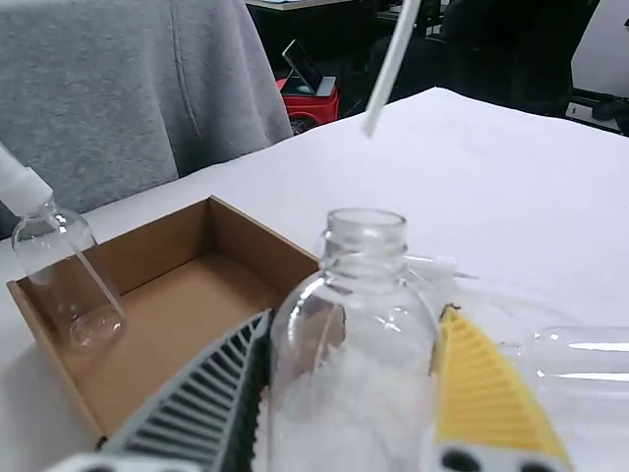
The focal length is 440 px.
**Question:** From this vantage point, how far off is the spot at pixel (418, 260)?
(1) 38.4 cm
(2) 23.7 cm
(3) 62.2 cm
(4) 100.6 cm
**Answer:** (1)

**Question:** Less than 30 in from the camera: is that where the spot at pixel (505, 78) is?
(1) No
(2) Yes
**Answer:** (1)

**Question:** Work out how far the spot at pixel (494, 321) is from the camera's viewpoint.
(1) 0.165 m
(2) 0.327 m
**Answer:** (2)

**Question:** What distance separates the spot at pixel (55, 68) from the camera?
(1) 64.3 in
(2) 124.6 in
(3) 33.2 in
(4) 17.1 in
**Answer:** (4)

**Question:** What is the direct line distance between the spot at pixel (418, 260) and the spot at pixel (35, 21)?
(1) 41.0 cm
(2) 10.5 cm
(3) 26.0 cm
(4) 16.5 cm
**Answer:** (1)

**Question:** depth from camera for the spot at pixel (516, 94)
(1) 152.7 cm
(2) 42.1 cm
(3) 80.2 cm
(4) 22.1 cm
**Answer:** (1)

